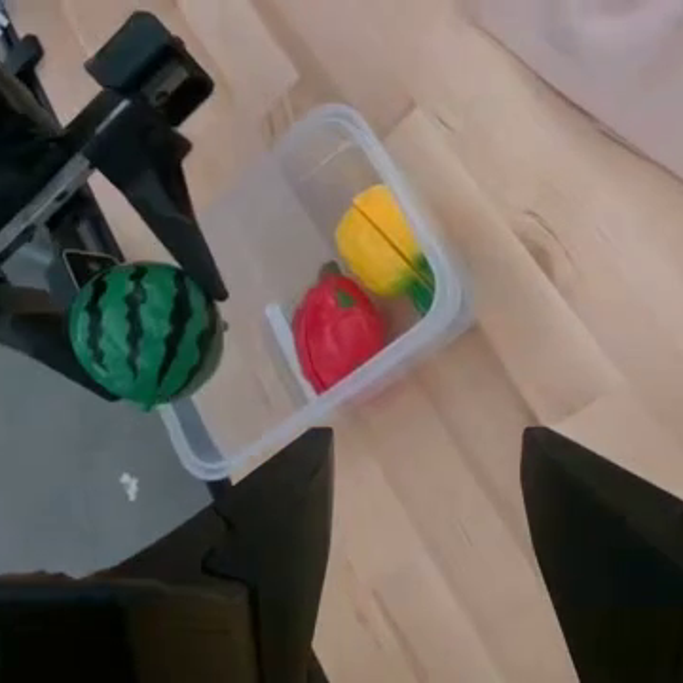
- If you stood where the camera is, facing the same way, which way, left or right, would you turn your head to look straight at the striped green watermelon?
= left
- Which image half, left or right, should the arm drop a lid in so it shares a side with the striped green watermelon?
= left
